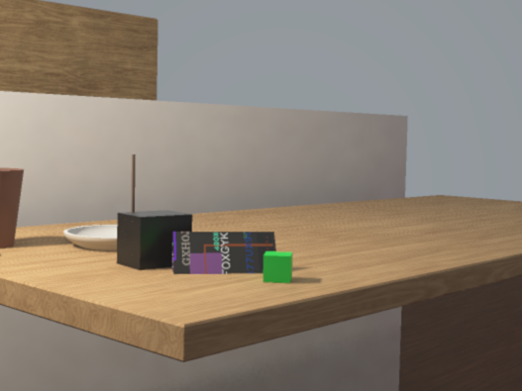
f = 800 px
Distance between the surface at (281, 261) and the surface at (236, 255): 78 millimeters
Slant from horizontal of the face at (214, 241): 52°
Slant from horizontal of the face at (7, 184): 83°
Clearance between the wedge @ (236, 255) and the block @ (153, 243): 11 millimeters
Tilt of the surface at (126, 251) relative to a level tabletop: 90°
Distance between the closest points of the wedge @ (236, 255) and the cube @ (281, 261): 24 millimeters
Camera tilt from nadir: 86°
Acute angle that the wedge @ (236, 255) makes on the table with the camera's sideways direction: 10°
